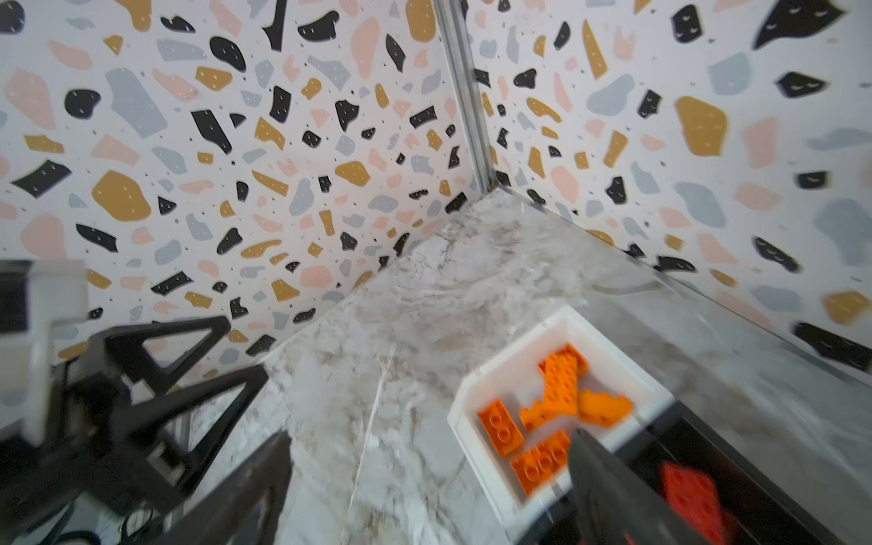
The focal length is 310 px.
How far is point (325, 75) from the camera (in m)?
0.46
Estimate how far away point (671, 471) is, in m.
0.25
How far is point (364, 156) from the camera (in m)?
0.55
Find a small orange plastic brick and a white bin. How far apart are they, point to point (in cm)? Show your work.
Small orange plastic brick: pixel (501, 428), depth: about 33.6 cm
White bin: pixel (507, 379), depth: about 34.8 cm
Offset across the image: about 4.7 cm
Depth offset = 34.8 - 33.6 = 1.2 cm
Distance = sqrt(offset across the image^2 + depth offset^2) = sqrt(4.7^2 + 1.2^2) = 4.9 cm
